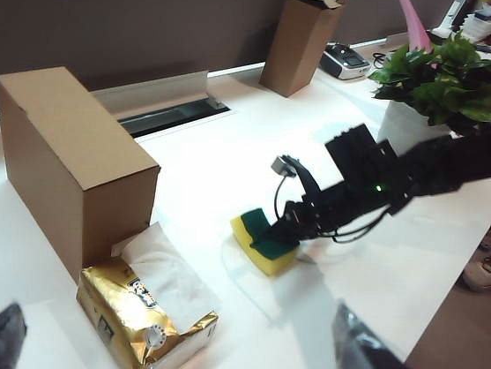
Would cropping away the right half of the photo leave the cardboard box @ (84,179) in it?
Yes.
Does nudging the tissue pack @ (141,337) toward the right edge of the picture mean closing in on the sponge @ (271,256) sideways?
Yes.
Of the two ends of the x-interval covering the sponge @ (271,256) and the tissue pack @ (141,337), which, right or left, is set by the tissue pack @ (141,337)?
Left.
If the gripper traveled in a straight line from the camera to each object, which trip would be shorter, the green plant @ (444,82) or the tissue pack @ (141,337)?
The tissue pack.
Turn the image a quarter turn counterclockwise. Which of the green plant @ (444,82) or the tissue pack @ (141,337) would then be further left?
The green plant.
